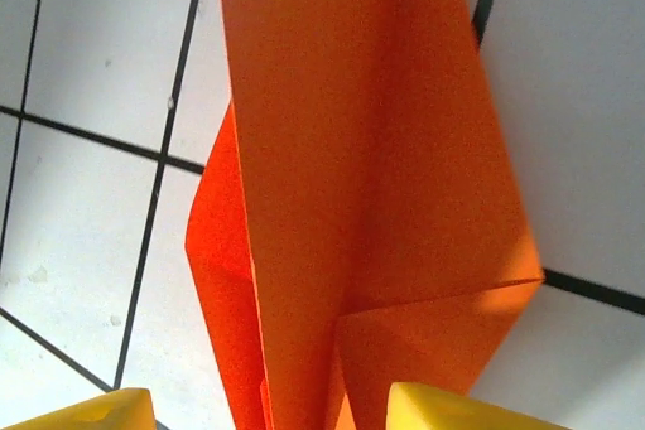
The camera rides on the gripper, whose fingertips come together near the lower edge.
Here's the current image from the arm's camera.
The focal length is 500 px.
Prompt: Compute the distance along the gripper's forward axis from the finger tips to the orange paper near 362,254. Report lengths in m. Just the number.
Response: 0.053

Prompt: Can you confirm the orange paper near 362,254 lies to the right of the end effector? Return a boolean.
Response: true

